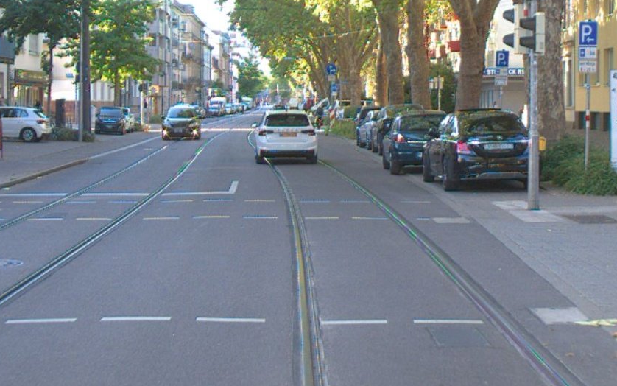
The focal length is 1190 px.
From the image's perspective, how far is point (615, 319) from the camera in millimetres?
8549

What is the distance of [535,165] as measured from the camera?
21626 millimetres

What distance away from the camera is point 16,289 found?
1049 cm

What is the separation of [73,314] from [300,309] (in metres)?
1.72

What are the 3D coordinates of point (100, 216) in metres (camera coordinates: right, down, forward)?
(-2.96, 0.32, 17.04)

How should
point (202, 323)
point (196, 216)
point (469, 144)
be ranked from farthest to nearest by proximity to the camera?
point (469, 144) > point (196, 216) > point (202, 323)

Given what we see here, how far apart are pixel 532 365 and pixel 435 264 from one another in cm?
466

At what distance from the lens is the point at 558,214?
17.3 meters

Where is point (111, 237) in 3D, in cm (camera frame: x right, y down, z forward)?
(-235, 50, 1433)

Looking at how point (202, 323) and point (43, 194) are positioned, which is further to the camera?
point (43, 194)

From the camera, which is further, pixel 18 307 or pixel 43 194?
pixel 43 194

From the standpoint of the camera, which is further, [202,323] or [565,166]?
[565,166]

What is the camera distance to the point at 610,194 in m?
20.4

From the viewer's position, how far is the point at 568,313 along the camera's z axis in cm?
891

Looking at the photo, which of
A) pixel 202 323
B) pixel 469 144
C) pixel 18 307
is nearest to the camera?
pixel 202 323

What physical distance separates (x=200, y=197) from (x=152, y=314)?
1140 centimetres

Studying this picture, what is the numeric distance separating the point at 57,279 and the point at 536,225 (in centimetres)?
720

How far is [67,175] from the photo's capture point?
27.4m

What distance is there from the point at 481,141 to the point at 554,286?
1148cm

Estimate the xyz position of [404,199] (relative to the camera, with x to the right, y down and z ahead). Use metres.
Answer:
(1.62, 0.11, 20.03)

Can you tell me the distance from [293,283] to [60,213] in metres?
7.96

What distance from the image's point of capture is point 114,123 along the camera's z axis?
66249 millimetres

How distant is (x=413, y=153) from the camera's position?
27835 mm
